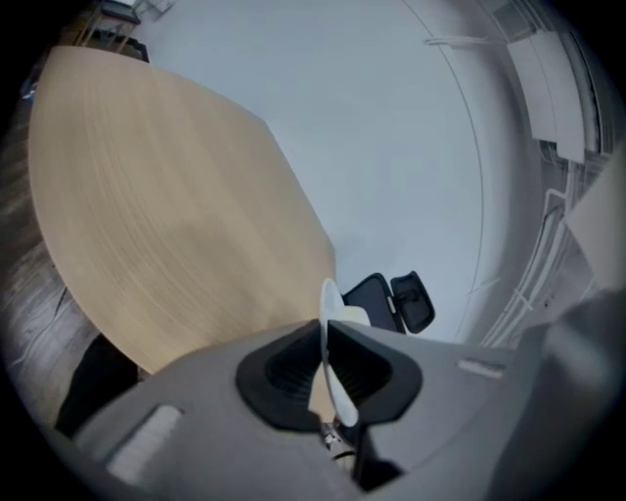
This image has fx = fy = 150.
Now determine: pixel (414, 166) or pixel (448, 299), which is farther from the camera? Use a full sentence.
Comparing pixel (448, 299) and pixel (414, 166), the more distant object is pixel (448, 299).
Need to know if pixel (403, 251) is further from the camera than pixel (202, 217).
Yes
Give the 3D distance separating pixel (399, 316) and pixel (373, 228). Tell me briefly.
The distance separating pixel (399, 316) and pixel (373, 228) is roughly 60.9 cm.
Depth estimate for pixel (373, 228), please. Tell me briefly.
The photo places pixel (373, 228) at a depth of 102.1 cm.
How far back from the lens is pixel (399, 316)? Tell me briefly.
Pixel (399, 316) has a depth from the camera of 68.9 cm.
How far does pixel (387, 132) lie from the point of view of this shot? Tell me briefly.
Along the camera's viewing axis, pixel (387, 132) is 71.1 cm out.
